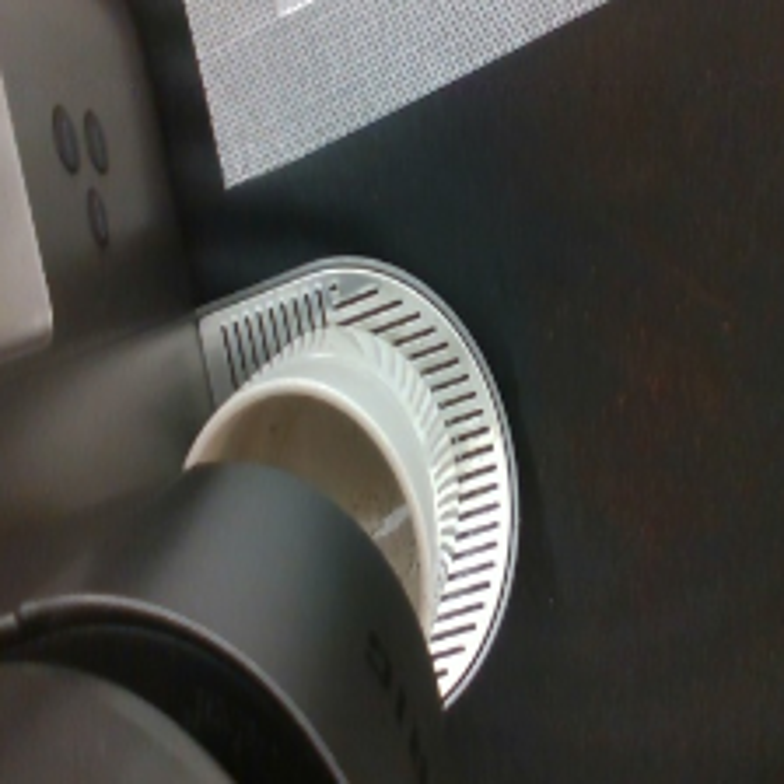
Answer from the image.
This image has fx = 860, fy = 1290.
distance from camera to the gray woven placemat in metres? 0.394 m
